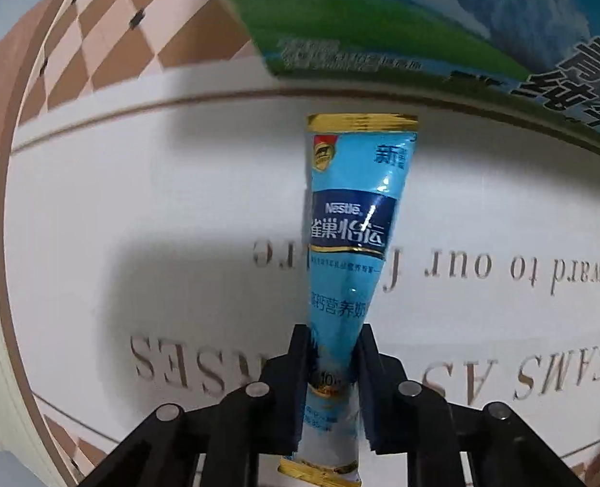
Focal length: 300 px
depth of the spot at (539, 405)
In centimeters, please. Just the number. 11.0
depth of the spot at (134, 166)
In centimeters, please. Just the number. 13.2
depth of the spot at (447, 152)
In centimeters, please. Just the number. 11.1
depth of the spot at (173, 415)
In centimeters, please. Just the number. 6.5
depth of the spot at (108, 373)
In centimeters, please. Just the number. 14.2
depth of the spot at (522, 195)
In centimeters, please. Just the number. 10.8
